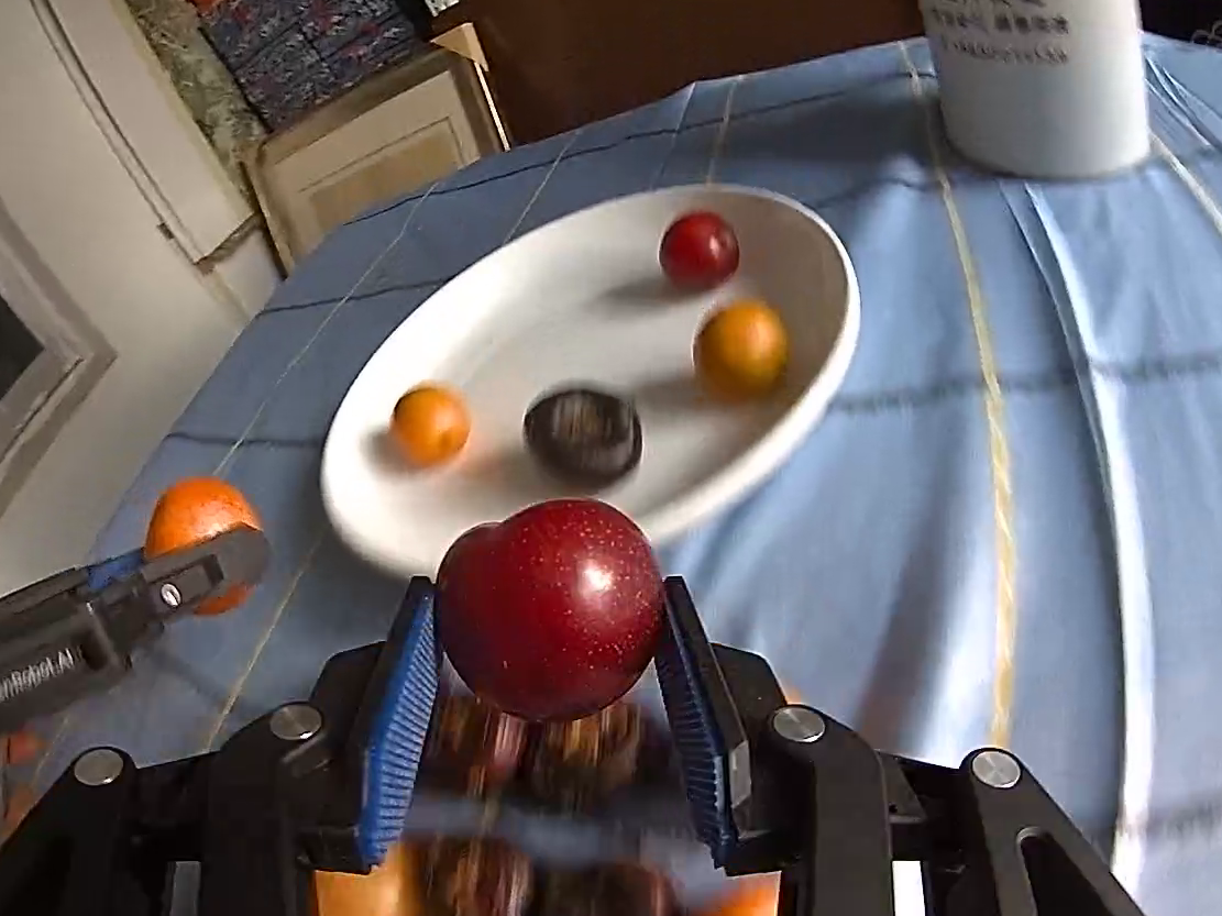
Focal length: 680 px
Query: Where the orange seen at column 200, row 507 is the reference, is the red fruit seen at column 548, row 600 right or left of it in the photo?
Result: right
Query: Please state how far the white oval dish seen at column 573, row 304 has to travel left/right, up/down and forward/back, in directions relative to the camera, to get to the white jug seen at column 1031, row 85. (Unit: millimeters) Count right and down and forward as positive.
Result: [235, -107, -128]
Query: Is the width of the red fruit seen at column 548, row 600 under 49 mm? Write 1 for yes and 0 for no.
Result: 1
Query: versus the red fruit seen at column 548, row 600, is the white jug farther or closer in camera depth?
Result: farther
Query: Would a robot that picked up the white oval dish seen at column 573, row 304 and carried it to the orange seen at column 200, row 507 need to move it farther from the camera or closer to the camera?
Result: closer
